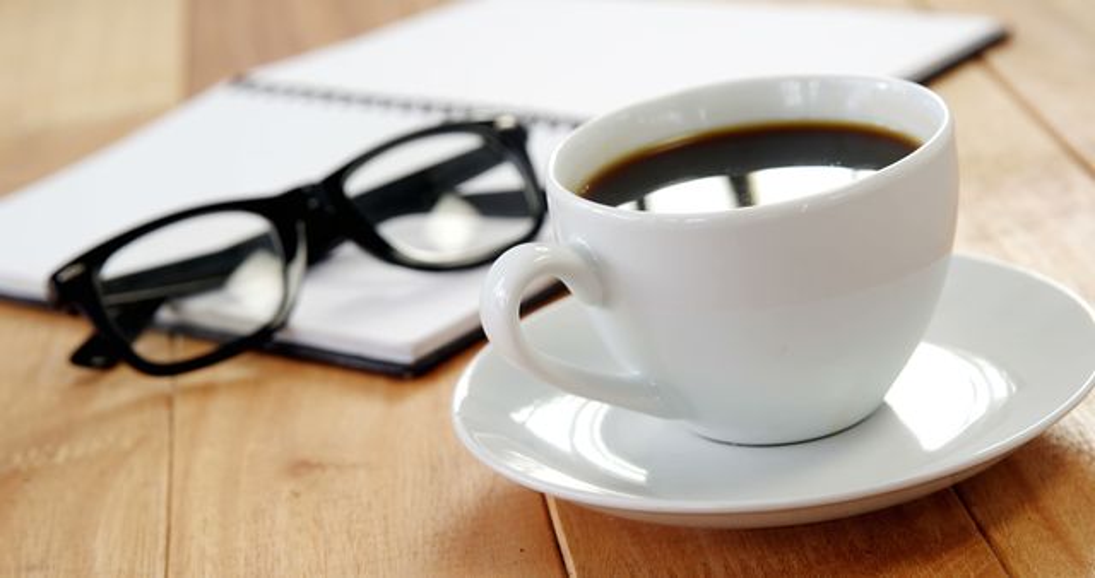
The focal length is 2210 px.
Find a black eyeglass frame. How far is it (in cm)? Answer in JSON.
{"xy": [296, 240], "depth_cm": 62.7}
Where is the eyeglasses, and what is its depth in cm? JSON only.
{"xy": [293, 233], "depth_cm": 62.7}
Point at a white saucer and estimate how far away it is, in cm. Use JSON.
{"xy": [849, 472], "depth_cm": 47.4}
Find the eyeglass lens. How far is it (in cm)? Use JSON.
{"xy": [443, 197], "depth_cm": 65.7}
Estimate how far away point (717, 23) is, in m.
0.781
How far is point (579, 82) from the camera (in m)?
0.738
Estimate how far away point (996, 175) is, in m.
0.614
